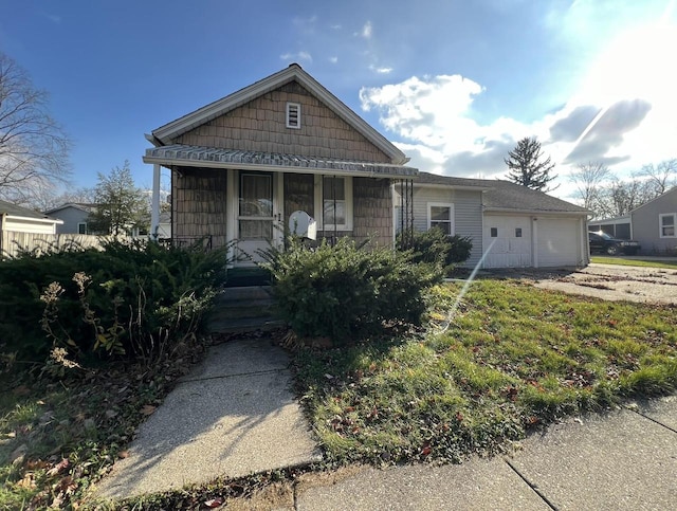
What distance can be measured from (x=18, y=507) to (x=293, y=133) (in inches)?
317

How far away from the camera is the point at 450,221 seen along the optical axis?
44.7 feet

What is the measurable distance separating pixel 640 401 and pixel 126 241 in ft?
21.3

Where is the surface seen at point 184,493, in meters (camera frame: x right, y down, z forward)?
(-0.95, 1.46, 1.96)

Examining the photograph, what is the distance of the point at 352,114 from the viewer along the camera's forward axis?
28.3 ft

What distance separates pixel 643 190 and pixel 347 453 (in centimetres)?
5440

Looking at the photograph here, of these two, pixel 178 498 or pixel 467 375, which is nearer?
pixel 178 498

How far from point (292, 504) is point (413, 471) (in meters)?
0.85

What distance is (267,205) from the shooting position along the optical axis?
793cm

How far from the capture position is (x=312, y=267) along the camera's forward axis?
13.5 ft

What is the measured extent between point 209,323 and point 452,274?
9.09 meters

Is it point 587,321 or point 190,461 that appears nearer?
point 190,461

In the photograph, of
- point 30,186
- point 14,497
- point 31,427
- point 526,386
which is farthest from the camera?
point 30,186

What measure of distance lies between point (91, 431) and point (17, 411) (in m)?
0.97

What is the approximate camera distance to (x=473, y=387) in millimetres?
3289

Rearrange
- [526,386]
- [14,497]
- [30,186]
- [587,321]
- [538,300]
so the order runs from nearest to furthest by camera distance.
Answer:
[14,497] < [526,386] < [587,321] < [538,300] < [30,186]

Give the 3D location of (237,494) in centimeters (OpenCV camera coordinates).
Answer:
(-63, 150, 200)

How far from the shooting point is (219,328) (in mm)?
5137

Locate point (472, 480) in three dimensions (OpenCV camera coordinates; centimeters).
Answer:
(89, 150, 213)

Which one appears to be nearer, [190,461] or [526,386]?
[190,461]

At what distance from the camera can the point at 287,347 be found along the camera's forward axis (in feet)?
14.7

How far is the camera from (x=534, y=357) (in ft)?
13.5

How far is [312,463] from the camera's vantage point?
2.26 m
